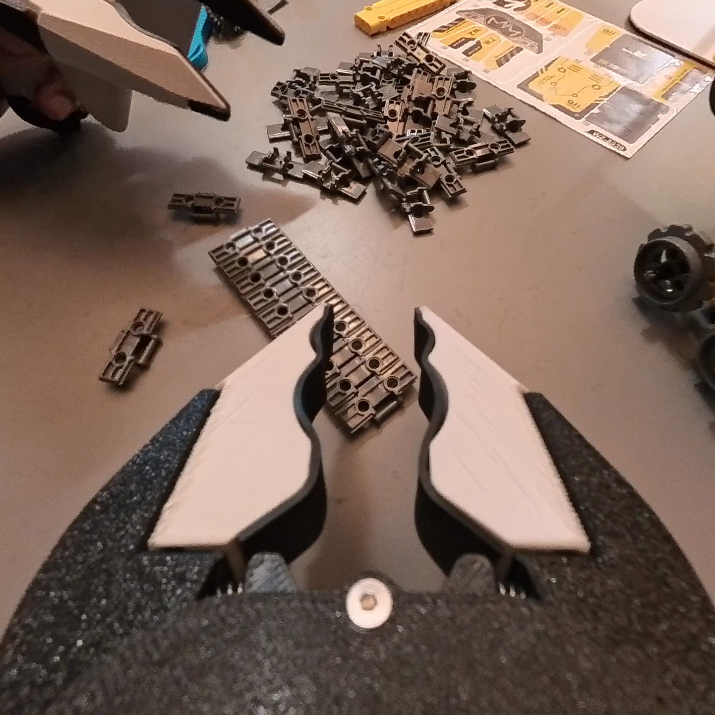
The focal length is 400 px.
Input: Which one is closer up, the point at (486, 215) or the point at (57, 366)?
Output: the point at (57, 366)
Input: Depth of the point at (671, 502) from the viewer?
Output: about 0.154 meters
Input: need distance the point at (10, 290) to the point at (342, 298)
Output: about 0.168 meters
Input: Depth-wise, the point at (371, 378) or the point at (75, 176): which comes first?
Output: the point at (371, 378)
